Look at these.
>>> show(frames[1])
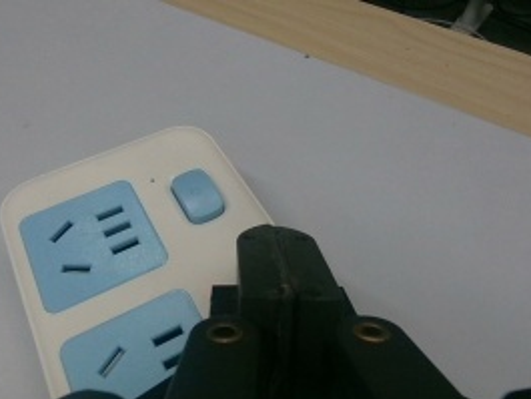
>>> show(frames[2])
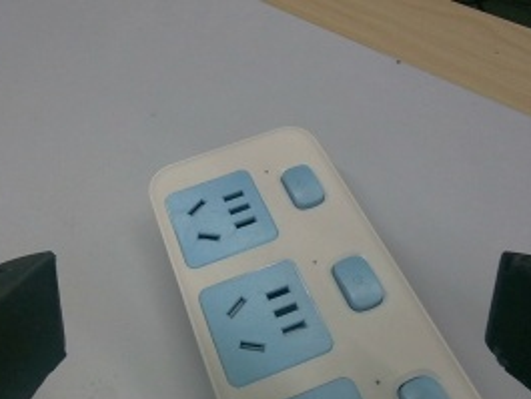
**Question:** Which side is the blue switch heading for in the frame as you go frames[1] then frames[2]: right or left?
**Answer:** right

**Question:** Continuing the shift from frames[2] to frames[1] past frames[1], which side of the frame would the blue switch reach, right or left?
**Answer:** left

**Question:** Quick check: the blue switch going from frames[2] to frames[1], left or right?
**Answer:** left

